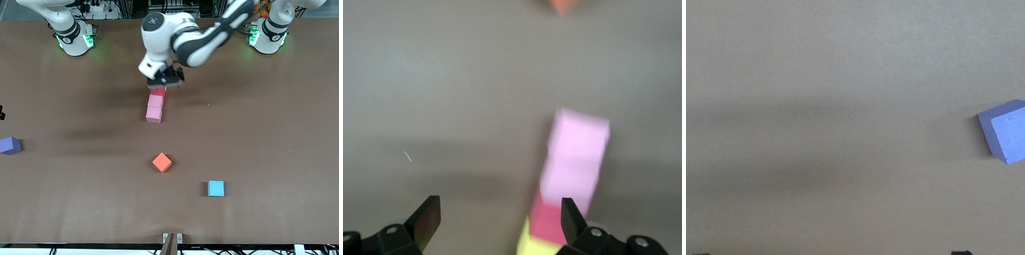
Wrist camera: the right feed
Q1. Could you estimate how far the purple block at column 1014, row 132 is from the camera (centimetres)? A rough figure will do.
A1. 49 centimeters

Q2. What's the distance to the surface at column 720, row 6 from the camera position (centimetres)? A rough figure will do.
A2. 53 centimeters

Q3. Can you tell how far the surface at column 995, row 74 is from the camera (centimetres)? A rough figure will do.
A3. 54 centimeters

Q4. Measure the surface at column 720, row 6 to the purple block at column 1014, row 132, straight line. Report lengths in centimetres. A rough figure will do.
A4. 41 centimeters

